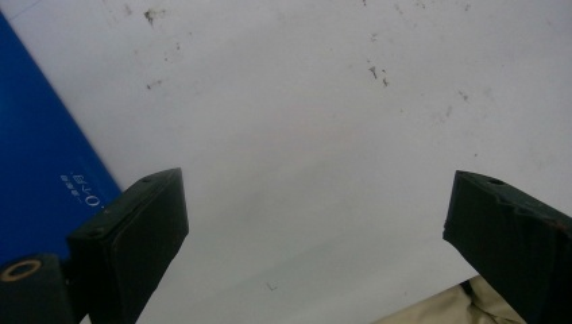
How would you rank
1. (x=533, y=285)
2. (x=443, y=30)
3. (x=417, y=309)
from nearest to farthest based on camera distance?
(x=533, y=285) < (x=443, y=30) < (x=417, y=309)

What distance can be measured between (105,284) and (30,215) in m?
0.179

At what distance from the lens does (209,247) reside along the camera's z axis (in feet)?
0.681

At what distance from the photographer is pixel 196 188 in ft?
0.657

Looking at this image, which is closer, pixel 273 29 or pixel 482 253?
pixel 482 253

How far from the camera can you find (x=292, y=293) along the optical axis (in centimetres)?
21.3

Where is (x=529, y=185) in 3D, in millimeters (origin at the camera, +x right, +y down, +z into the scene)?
(164, 16, 195)

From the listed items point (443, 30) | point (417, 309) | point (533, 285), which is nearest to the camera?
point (533, 285)

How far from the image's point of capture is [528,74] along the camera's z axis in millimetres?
183

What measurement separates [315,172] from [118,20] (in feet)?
0.517

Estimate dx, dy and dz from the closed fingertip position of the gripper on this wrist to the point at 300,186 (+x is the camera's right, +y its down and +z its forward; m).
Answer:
(0.000, 0.009, 0.085)

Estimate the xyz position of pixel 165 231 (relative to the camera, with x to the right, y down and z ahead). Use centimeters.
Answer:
(-3.6, 2.0, 8.6)

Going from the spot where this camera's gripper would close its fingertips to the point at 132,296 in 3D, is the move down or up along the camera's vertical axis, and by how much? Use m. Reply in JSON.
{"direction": "down", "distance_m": 0.024}

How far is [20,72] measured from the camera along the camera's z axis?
0.180 m

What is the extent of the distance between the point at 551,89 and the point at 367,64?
0.118m

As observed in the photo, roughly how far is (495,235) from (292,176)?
0.134 meters

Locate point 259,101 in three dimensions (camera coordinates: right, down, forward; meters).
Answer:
(-0.017, -0.039, 0.189)

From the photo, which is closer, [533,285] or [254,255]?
[533,285]

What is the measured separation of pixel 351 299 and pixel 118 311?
0.184 metres

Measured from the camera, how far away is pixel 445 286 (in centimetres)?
20.9

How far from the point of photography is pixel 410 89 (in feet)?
0.611

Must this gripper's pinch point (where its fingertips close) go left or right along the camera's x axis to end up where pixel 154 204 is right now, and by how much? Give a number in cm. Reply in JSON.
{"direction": "left", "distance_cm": 4.5}

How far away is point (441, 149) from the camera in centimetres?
19.2

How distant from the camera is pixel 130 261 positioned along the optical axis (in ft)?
0.219

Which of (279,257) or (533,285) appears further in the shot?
(279,257)

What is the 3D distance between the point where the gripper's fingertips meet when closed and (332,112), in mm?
88

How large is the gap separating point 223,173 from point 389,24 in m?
0.142
